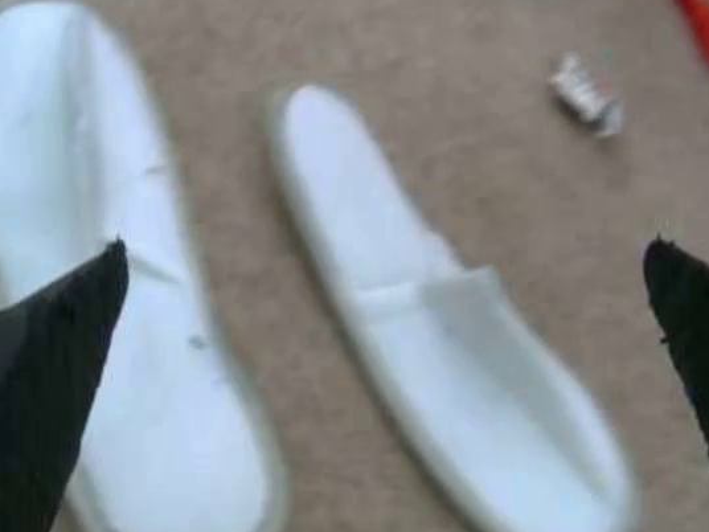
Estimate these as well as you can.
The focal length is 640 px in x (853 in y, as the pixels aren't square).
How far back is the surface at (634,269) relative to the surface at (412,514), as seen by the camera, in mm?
About 153 millimeters further away.

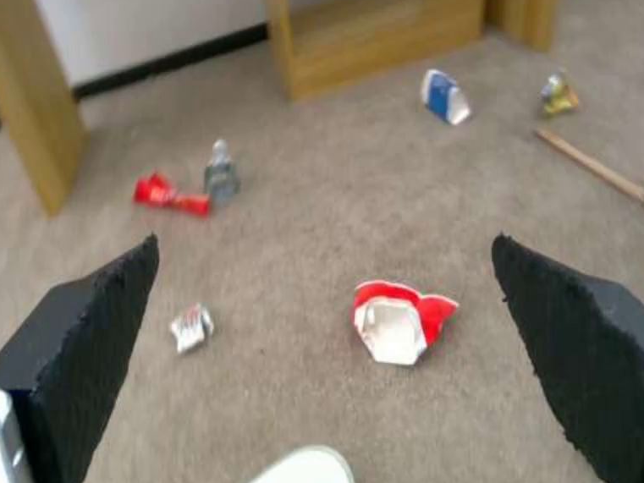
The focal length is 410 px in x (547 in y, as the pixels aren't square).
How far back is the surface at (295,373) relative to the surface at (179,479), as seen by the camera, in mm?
About 80 millimeters further away.

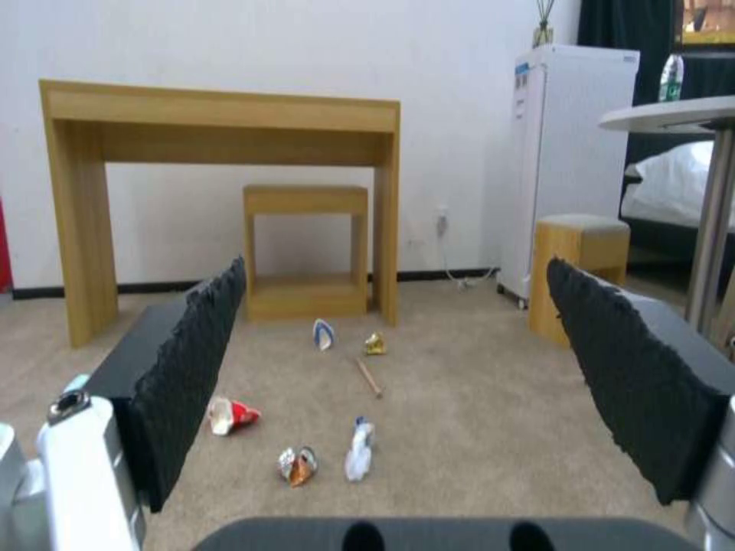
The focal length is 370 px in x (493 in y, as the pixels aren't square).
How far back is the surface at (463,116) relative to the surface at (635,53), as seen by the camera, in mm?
About 485 millimeters further away.

